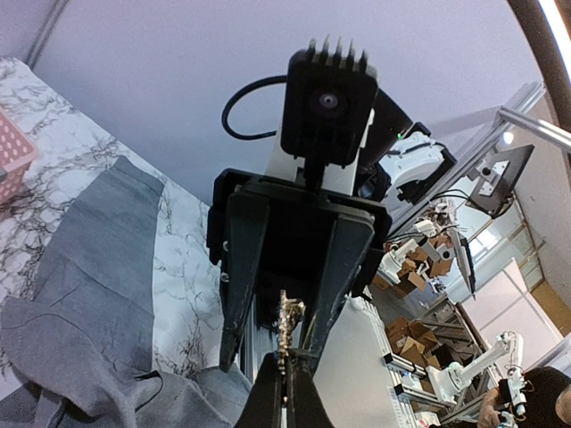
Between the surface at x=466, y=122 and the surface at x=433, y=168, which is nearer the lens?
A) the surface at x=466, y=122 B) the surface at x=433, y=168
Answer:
B
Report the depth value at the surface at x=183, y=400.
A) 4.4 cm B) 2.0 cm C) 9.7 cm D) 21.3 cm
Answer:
D
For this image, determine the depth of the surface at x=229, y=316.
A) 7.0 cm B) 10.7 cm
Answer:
B
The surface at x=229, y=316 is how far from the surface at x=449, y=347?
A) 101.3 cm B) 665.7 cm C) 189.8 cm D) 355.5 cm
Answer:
D
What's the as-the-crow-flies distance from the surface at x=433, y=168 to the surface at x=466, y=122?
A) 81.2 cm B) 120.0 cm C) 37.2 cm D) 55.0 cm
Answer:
C
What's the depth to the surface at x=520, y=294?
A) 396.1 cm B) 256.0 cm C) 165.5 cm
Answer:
B
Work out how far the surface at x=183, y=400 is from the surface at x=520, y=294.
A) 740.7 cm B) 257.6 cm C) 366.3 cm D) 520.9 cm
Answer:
C
